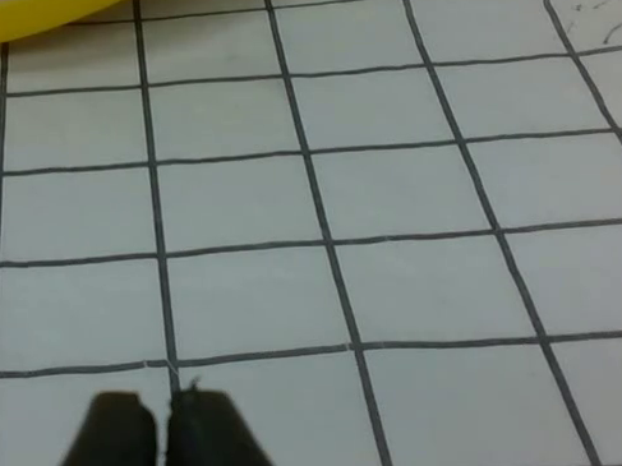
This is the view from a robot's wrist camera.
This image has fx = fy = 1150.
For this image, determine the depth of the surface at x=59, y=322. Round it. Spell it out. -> Thirty centimetres.
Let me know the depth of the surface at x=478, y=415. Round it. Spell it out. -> Twenty-nine centimetres.
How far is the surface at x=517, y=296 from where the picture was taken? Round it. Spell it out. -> Thirty-two centimetres.
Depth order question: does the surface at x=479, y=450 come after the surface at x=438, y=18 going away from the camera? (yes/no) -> No.
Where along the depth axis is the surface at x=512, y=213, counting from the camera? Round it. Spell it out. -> Thirty-five centimetres.
